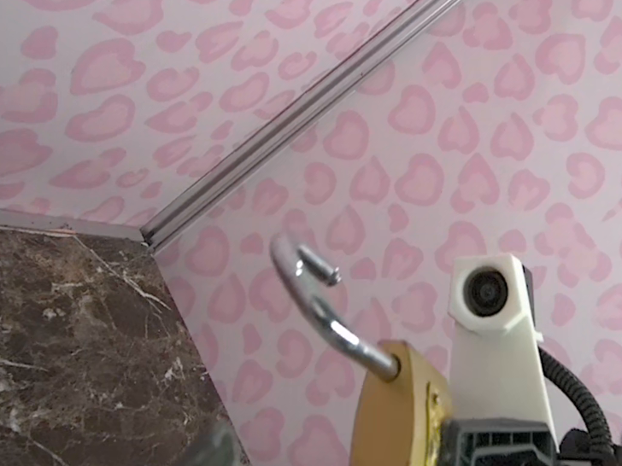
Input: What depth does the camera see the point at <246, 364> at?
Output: approximately 88.9 cm
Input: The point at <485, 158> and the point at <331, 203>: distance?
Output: approximately 23.4 cm
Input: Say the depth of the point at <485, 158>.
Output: approximately 77.7 cm
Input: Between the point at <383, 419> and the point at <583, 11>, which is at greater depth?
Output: the point at <583, 11>
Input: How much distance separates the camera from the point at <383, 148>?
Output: approximately 83.6 cm
